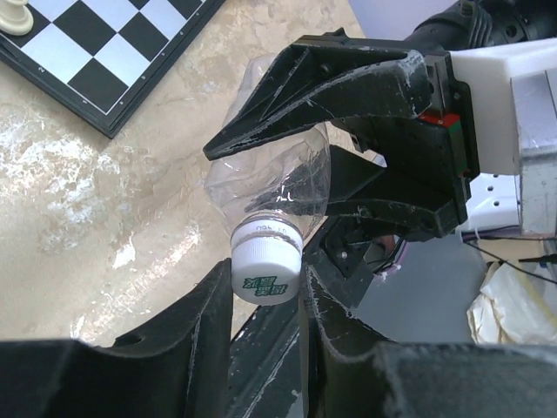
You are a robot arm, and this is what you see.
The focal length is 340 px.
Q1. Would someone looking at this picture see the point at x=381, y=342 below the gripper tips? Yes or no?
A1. Yes.

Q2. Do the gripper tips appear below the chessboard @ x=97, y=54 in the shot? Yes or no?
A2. Yes.

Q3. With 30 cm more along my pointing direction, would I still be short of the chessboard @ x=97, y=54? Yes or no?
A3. No

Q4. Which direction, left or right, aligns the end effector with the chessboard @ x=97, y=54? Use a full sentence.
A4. With the gripper as reference, the chessboard @ x=97, y=54 sits to the left.

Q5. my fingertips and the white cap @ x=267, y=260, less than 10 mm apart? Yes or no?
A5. No

